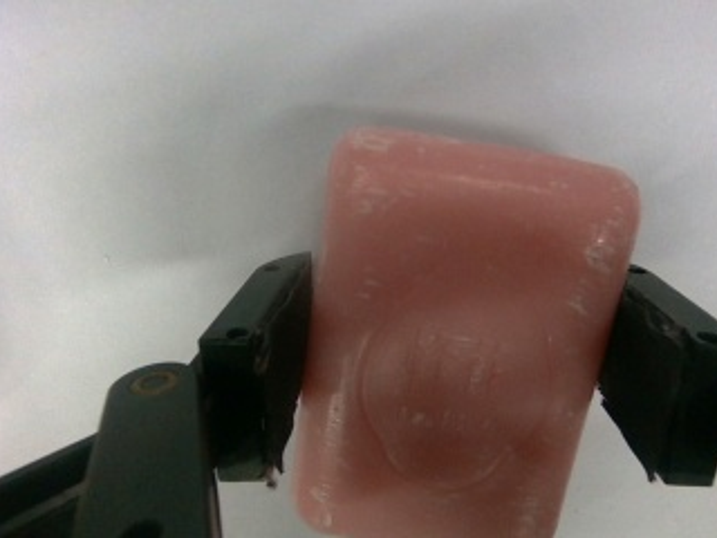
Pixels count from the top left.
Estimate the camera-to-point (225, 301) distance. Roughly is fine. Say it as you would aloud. Eleven centimetres.
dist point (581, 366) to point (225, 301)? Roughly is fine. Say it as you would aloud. Eight centimetres.
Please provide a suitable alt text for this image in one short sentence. A black gripper holds a pink bar with rounded corners above a white surface.
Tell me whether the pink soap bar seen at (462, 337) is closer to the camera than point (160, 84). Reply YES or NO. YES.
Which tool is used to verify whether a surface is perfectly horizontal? A spirit level
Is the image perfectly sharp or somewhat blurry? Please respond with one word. Blurry
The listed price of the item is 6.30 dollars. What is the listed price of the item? The listed price of the item is 6.30 dollars.
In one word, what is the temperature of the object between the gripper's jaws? Unknown
